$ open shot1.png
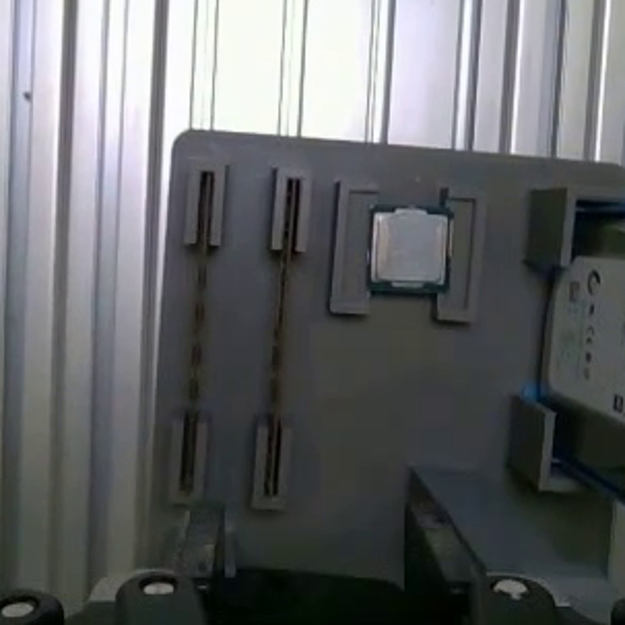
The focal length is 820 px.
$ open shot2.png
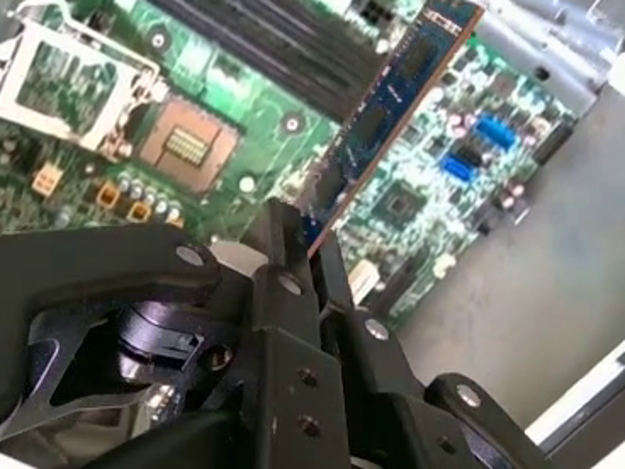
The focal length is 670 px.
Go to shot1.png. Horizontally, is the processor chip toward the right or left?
right

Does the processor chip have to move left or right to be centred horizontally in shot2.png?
right

